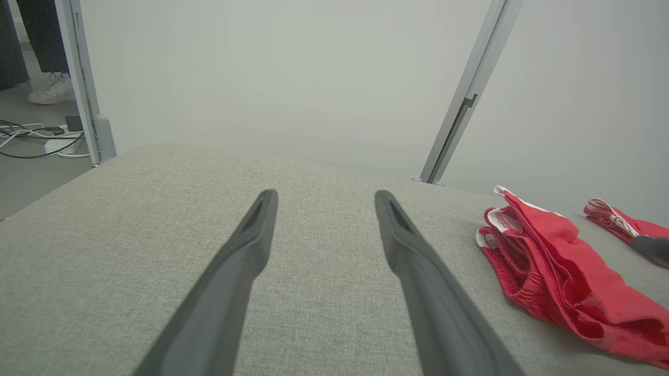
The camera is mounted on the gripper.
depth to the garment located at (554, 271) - 9.0 in
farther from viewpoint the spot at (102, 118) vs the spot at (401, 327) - the spot at (102, 118)
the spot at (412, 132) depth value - 28.6 in
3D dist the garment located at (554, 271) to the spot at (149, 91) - 37.1 in
